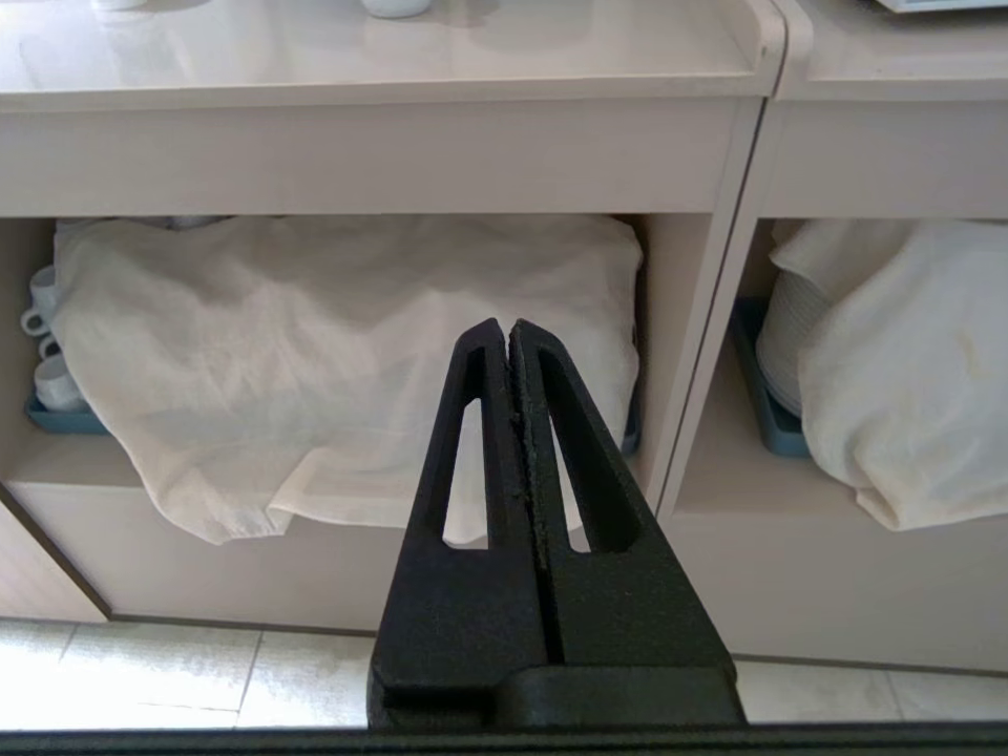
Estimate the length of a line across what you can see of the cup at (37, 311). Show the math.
Real span ≈ 9.9 cm
Edges: (32, 336), (49, 266)
Span in pixels = √((49 − 32)² + (336 − 266)²) = 72 px
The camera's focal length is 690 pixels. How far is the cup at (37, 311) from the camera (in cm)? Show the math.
Depth = focal length × real span ÷ span in pixels = 690 × 9.9 ÷ 72 = 94.9 cm
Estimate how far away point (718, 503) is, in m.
0.791
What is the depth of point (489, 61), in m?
0.471
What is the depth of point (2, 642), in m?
1.139
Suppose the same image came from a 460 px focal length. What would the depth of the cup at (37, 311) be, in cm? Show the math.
Depth = focal length × real span ÷ span in pixels = 460 × 9.9 ÷ 72 = 63.2 cm
